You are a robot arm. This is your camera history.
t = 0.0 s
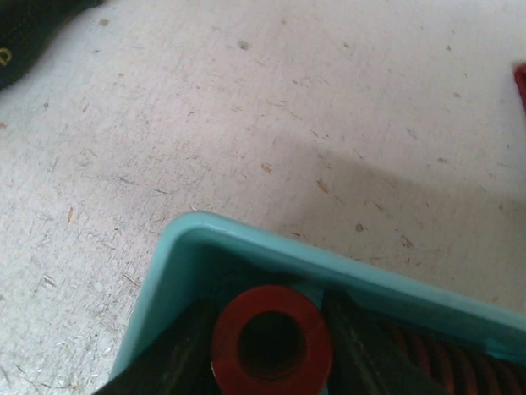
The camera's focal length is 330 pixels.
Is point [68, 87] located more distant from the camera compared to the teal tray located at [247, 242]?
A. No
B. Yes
B.
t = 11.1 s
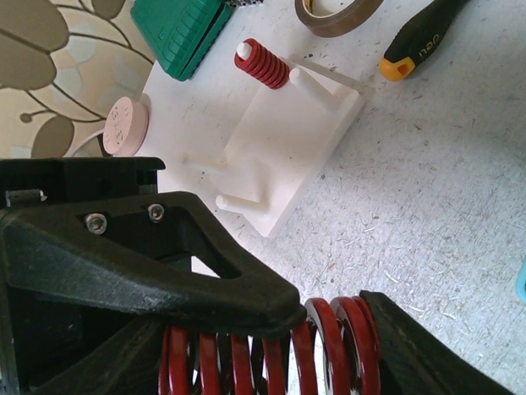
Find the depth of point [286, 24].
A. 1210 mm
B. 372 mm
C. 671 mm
B.
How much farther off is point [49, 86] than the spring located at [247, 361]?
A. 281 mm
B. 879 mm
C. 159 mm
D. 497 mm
D.
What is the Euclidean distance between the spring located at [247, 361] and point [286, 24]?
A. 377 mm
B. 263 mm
A.
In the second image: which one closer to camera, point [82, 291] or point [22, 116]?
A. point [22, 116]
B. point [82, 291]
B.
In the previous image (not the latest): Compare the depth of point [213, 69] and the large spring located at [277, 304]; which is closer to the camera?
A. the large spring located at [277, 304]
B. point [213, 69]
A.
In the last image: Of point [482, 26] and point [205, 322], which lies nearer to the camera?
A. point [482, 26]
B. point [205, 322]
B.
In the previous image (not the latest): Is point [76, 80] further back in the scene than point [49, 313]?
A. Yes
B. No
A.
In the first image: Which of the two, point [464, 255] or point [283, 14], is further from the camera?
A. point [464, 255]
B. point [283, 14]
B.
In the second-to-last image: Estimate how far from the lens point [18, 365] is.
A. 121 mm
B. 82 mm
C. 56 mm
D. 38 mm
A.
